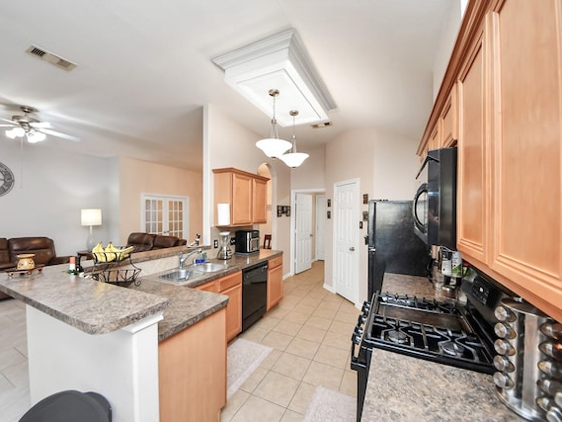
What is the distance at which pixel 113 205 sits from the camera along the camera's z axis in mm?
5681

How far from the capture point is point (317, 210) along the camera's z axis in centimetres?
764

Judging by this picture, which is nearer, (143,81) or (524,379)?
(524,379)

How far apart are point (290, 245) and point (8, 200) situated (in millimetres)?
5725

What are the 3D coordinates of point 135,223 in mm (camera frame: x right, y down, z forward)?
(-3734, 326, 5890)

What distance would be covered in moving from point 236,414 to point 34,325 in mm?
1513

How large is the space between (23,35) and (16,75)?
853 millimetres

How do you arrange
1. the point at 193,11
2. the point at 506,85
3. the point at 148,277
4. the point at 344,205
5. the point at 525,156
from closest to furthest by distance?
1. the point at 525,156
2. the point at 506,85
3. the point at 193,11
4. the point at 148,277
5. the point at 344,205

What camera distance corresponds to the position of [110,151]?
526 centimetres

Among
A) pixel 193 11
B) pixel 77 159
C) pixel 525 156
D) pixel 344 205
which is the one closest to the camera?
pixel 525 156

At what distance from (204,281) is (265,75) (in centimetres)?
203

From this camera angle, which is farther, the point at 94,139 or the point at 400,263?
the point at 94,139

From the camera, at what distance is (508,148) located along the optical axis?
58cm

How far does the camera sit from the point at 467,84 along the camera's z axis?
0.90m

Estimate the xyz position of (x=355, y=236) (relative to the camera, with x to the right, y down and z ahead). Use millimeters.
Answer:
(1273, 439, 3951)

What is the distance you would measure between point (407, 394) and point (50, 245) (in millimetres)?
6554

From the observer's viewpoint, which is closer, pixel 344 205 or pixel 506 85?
pixel 506 85

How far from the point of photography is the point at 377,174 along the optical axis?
11.9ft

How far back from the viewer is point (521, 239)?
1.71ft

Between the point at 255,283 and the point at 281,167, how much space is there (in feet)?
9.38

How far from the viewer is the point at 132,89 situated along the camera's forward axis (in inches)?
106

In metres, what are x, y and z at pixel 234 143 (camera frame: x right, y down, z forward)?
(-0.74, -1.07, 3.65)

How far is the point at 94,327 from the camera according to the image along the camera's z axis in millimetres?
827
